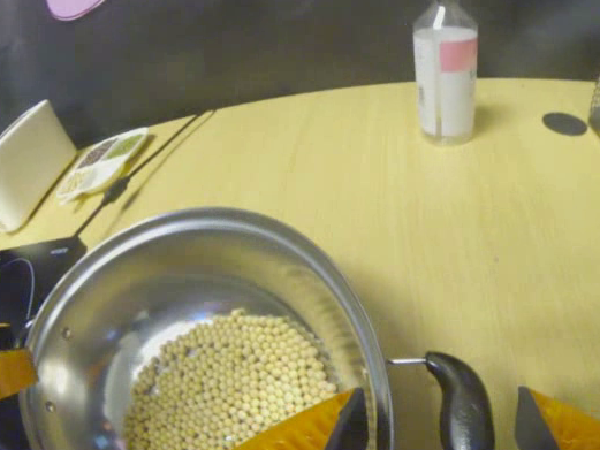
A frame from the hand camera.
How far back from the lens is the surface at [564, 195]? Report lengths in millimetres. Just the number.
252
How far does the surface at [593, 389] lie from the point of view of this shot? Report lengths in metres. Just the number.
0.146
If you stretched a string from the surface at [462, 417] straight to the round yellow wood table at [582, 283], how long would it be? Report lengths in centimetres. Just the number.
15.9
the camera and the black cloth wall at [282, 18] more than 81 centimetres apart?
Nope
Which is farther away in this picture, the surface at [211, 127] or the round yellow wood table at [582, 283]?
surface at [211, 127]
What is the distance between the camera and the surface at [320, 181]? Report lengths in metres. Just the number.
0.353
